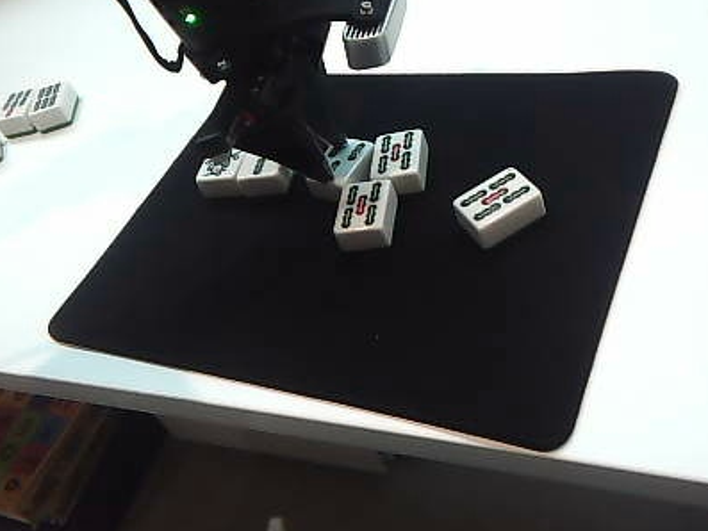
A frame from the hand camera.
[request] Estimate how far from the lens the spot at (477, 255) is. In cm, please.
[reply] 48.0 centimetres.
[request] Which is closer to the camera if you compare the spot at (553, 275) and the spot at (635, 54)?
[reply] The spot at (553, 275).
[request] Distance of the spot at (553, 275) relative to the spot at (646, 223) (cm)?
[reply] 6.1 centimetres.
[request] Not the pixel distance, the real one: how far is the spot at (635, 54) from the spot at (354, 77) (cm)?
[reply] 21.7 centimetres.
